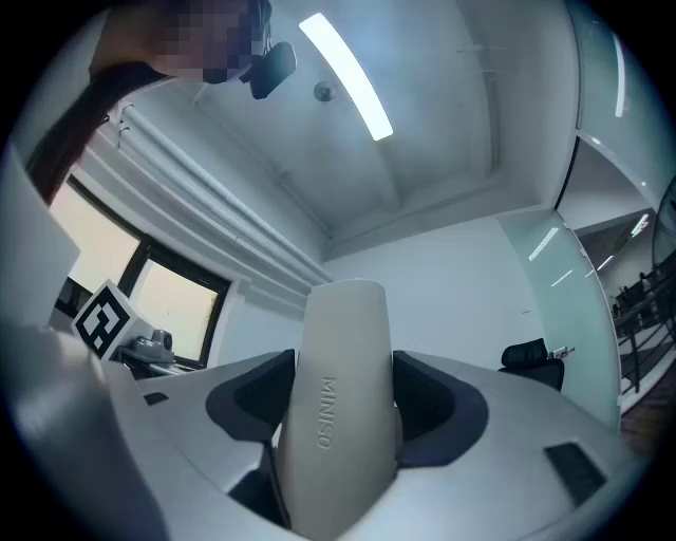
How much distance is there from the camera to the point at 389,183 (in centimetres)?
210.4

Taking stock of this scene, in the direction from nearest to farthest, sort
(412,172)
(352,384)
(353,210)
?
(352,384) → (412,172) → (353,210)

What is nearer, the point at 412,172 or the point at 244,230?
the point at 244,230

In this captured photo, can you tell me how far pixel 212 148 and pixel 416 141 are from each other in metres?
2.646

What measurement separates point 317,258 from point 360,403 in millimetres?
2526

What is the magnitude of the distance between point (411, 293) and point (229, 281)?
6.461 ft

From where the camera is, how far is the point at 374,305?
0.106 metres

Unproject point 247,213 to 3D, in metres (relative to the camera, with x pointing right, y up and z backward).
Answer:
(-0.724, 0.458, -1.120)

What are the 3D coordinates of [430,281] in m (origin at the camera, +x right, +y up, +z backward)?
(0.945, -0.099, -1.538)

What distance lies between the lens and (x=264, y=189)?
1.955 meters

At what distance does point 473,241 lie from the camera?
144.4 cm

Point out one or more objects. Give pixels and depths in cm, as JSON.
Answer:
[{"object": "case", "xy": [335, 402], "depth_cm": 7.8}]

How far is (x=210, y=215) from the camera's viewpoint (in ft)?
3.645

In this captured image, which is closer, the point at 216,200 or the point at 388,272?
the point at 216,200

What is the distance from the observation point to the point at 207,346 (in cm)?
120.4

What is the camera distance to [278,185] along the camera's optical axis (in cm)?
219.8

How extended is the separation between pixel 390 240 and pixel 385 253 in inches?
15.84

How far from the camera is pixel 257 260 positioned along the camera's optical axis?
1665 millimetres
